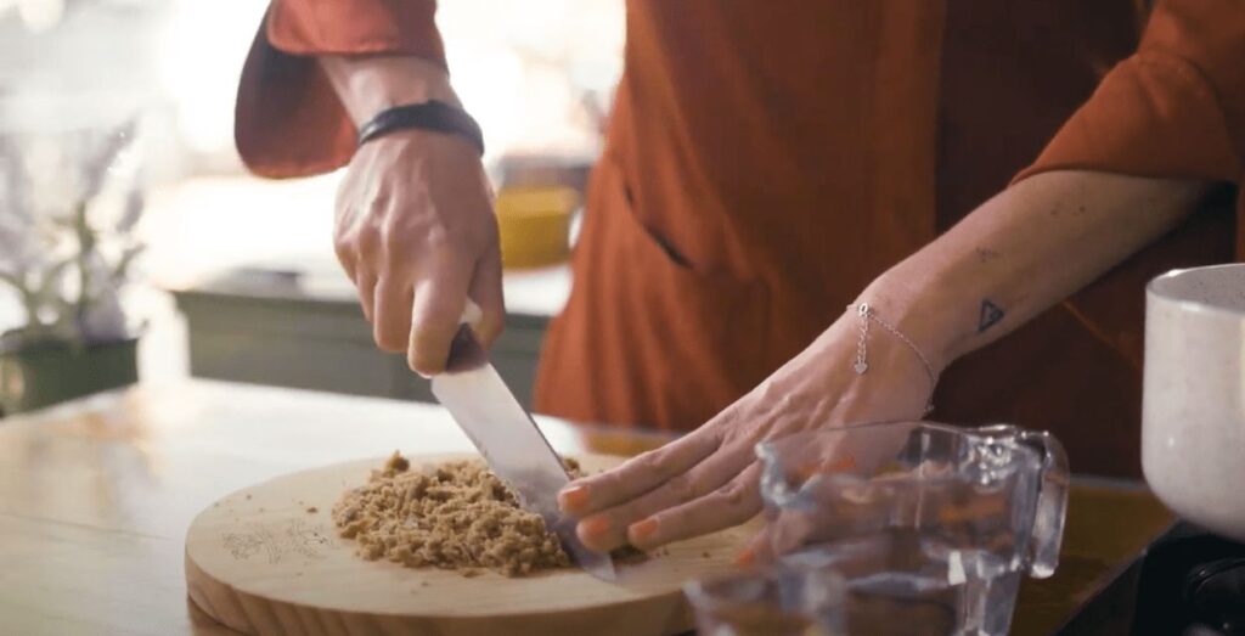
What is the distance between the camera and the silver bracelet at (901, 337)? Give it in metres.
1.226
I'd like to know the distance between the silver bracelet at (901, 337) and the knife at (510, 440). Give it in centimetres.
21.8
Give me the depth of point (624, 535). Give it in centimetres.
116.7
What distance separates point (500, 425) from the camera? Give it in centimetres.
127.9
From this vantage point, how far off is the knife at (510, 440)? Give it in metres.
1.268
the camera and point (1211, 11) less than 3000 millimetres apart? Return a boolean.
true
